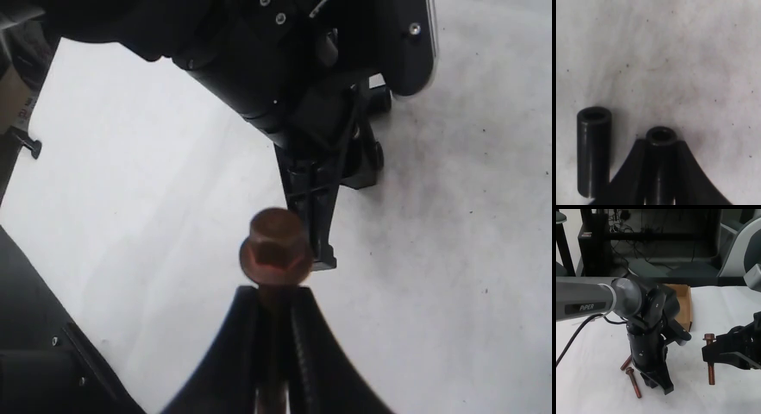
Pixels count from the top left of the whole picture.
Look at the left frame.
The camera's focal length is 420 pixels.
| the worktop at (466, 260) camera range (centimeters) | 28.2 |
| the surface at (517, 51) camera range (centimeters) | 28.9 |
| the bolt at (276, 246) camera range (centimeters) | 9.3 |
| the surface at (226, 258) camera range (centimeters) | 38.2 |
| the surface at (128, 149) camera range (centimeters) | 48.4 |
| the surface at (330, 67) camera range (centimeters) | 23.1 |
